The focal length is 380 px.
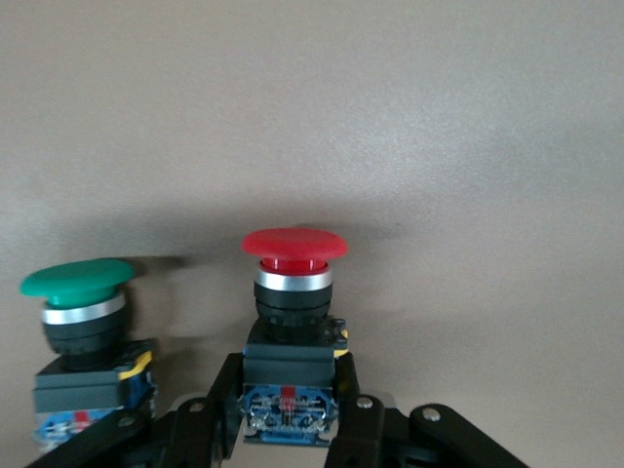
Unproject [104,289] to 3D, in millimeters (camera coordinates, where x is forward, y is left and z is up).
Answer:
(149, 83, -21)

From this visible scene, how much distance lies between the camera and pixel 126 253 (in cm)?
16.7

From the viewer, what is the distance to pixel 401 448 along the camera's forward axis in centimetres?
10.4

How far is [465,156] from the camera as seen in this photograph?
15.9cm

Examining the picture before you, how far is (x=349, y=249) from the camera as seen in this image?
6.46 inches

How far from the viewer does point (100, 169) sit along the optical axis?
0.534 ft

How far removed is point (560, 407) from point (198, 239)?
17.9 cm

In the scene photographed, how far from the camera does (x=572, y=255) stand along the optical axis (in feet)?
0.532

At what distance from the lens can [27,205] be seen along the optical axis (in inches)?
6.50

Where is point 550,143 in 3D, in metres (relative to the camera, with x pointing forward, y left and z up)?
(0.157, -0.099, 0.039)

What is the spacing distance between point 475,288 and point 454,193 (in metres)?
0.043

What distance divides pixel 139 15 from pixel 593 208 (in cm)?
20.8

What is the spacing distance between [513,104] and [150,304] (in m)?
0.179

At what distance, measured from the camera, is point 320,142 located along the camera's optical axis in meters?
0.159

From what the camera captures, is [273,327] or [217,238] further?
[217,238]

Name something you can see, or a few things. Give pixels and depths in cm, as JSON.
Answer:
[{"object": "small red-capped push button", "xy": [291, 322], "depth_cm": 13.4}]

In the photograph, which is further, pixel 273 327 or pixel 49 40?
pixel 49 40
